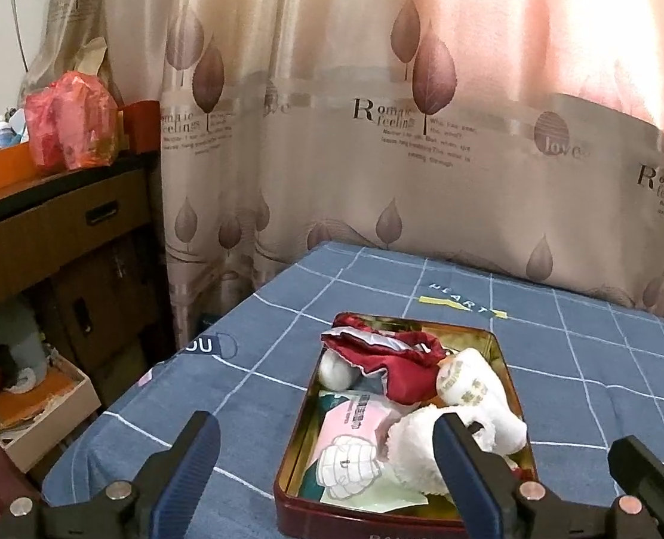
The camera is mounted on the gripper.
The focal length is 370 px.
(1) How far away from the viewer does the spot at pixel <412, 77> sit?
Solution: 55.7 cm
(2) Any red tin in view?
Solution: Yes
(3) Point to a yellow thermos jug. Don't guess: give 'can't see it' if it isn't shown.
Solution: can't see it
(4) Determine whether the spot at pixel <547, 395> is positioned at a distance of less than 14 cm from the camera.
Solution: No
